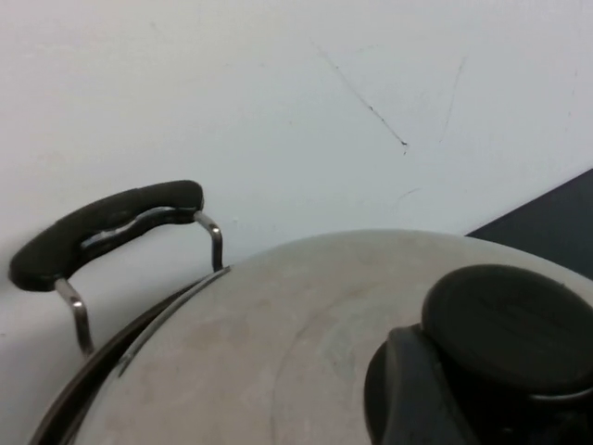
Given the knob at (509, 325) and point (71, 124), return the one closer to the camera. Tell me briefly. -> That's the knob at (509, 325).
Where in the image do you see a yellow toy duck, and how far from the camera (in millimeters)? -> I don't see a yellow toy duck.
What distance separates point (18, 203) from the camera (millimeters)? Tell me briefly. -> 226 mm or so.
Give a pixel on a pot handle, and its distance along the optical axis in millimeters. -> (111, 227), 218 mm
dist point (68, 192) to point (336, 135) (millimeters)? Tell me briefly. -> Somewhere around 143 mm.
